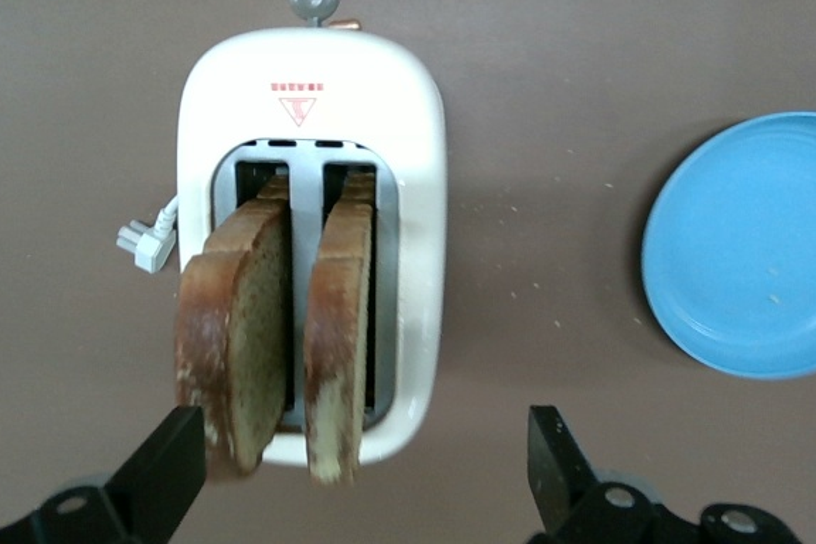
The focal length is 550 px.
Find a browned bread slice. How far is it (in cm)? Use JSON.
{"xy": [339, 281], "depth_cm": 19.9}
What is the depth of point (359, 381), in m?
0.211
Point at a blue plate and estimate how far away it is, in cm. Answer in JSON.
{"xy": [748, 225], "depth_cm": 40.7}
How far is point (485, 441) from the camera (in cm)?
45.6
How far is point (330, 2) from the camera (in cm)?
25.6
